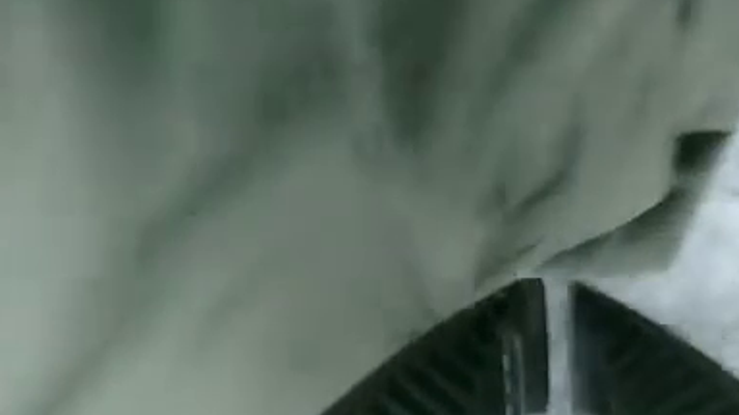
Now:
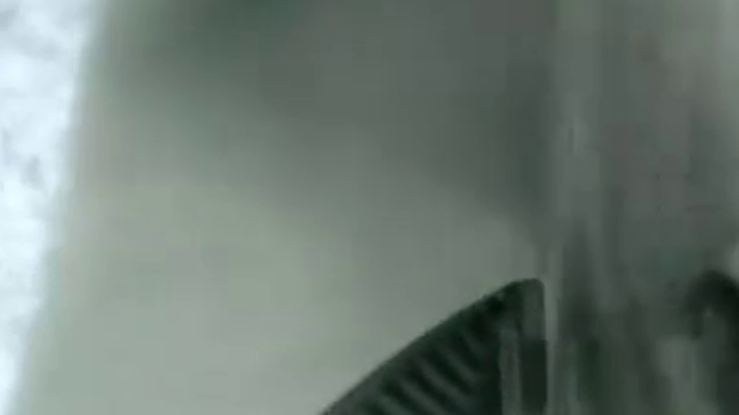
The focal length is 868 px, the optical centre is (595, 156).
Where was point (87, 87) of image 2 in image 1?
out of view
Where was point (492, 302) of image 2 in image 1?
on the gripper
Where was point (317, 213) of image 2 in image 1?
out of view
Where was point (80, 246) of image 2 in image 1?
out of view
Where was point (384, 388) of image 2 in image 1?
on the gripper
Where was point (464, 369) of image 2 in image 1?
on the gripper
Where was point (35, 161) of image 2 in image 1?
out of view
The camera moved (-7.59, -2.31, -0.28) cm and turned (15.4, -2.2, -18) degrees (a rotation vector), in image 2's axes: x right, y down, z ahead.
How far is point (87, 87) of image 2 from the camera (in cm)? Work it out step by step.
Match in image 1: out of view, so can't triangulate
Estimated depth: about 15.2 cm
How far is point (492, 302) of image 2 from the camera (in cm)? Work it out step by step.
Match in image 1: it moves with the camera, so can't triangulate
Estimated depth: about 12.6 cm
